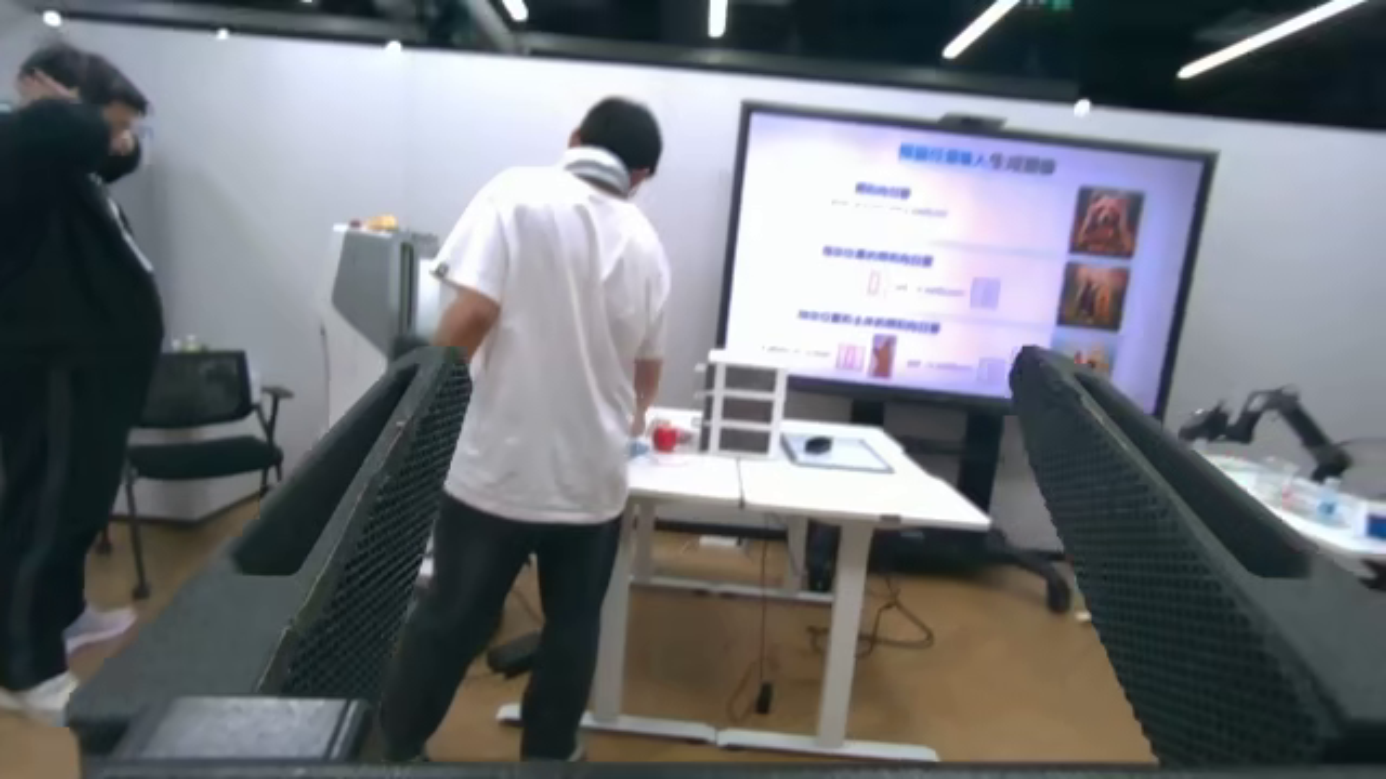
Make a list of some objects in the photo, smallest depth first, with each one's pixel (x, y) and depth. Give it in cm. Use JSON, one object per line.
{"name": "gray machine cabinet", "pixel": [377, 280], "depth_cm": 208.2}
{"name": "red object", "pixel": [663, 440], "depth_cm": 210.0}
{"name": "gray mouse pad", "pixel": [845, 453], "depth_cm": 224.4}
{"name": "black office chair", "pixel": [187, 390], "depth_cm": 284.7}
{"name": "large display screen", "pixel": [867, 252], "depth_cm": 294.9}

